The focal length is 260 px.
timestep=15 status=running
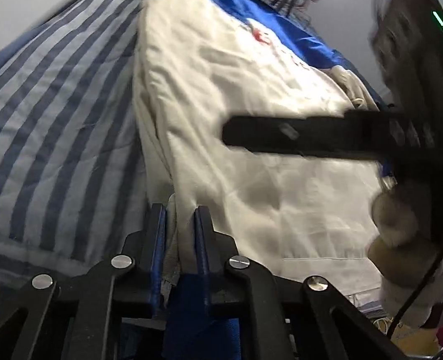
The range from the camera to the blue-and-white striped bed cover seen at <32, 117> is 14 cm.
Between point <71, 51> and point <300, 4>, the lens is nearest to point <71, 51>.
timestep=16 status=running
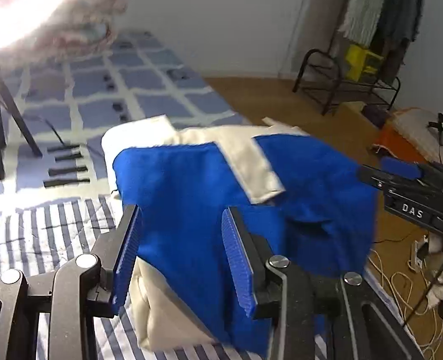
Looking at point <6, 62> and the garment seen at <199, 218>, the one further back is point <6, 62>.
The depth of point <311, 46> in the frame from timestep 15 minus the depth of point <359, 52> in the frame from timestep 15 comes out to -122 cm.
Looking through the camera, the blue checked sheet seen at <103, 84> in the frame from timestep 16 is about 62 cm away.
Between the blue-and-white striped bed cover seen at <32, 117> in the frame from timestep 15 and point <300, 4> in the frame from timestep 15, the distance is 155 cm.
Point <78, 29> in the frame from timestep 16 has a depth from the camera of 63 cm.
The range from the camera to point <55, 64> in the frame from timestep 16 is 65 cm.
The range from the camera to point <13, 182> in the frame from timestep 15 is 12 cm.
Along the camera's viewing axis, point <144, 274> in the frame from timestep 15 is 8 cm out.
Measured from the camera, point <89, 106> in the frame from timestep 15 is 18 cm away.
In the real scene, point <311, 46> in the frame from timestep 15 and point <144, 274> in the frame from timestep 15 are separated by 75 cm, point to point.
